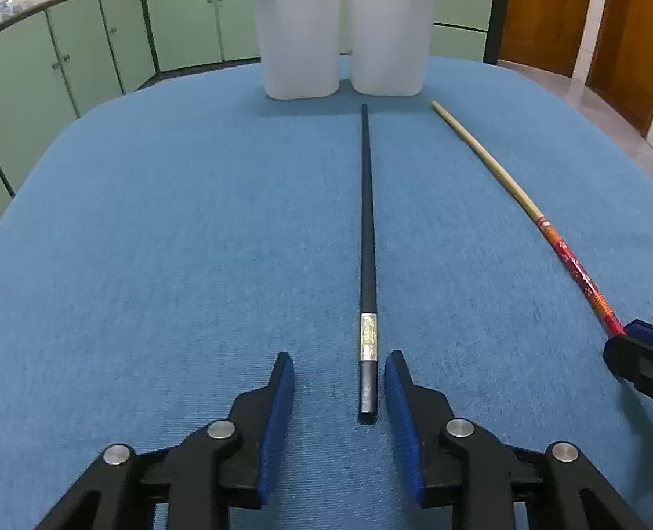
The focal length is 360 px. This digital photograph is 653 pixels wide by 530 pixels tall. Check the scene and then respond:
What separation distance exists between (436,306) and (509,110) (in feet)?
0.810

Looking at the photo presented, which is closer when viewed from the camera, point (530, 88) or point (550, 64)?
point (530, 88)

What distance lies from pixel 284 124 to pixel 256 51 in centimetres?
199.3

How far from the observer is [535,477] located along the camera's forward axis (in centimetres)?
5.9

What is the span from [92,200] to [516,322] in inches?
10.24

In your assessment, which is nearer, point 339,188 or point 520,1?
point 339,188

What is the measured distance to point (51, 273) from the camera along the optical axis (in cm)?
16.1

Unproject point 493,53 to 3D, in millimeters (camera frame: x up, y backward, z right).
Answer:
(1259, -1660, 971)

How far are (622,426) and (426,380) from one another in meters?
0.093

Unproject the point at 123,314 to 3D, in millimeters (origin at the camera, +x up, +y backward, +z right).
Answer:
(-22, -143, -94)

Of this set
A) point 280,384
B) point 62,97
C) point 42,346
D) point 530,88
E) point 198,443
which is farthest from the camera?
point 62,97

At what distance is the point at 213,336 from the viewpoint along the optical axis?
136 mm

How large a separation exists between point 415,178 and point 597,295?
12.2 cm

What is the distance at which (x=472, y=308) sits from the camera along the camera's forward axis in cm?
14.1

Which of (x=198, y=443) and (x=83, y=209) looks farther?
(x=83, y=209)

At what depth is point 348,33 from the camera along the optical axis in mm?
254

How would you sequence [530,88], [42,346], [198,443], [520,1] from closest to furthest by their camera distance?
[198,443] → [42,346] → [530,88] → [520,1]

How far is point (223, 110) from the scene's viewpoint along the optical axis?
0.905 feet

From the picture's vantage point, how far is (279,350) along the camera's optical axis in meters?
0.132

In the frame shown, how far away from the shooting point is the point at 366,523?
0.089 m

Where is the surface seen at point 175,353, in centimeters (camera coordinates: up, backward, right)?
(-3.5, -13.1, -6.1)

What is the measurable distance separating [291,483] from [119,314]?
106 mm

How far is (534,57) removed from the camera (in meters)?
2.045
